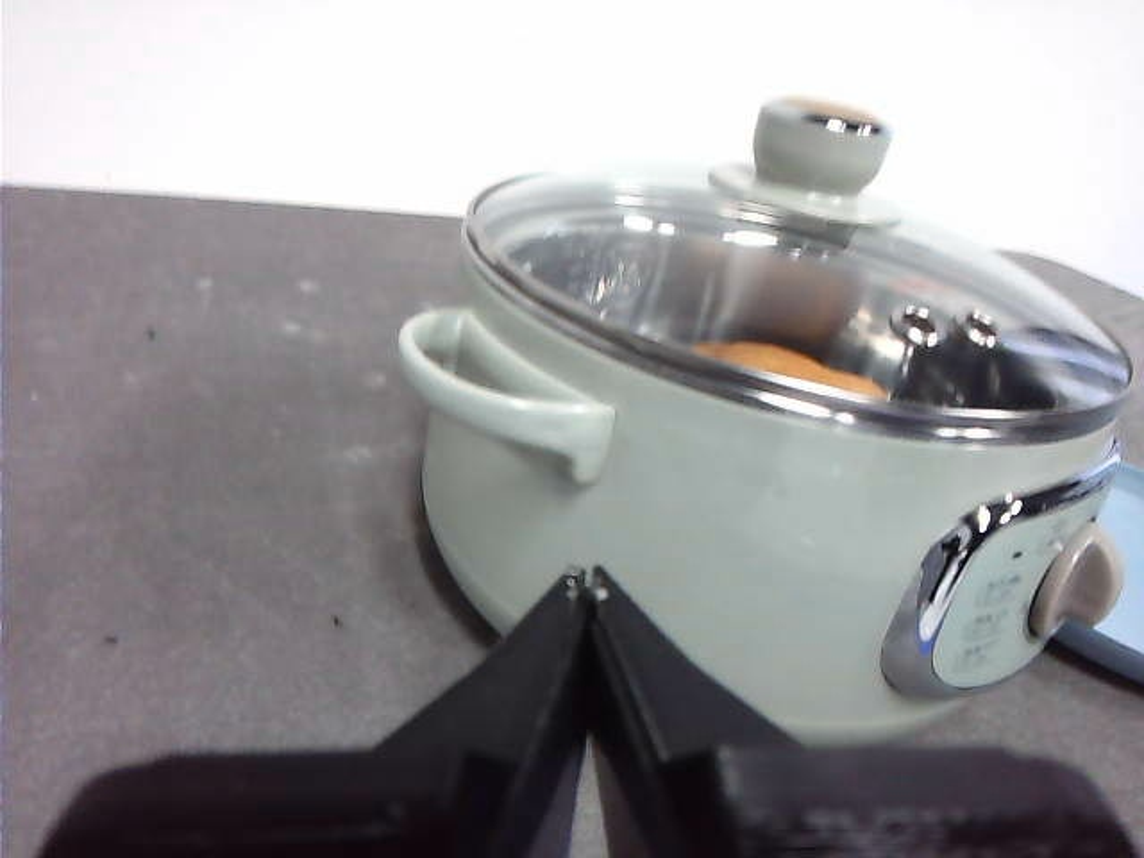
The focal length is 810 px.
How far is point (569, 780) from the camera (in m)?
0.111
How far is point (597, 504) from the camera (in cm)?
23.4
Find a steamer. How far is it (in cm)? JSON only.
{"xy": [715, 521], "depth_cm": 22.1}
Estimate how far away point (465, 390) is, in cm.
22.3
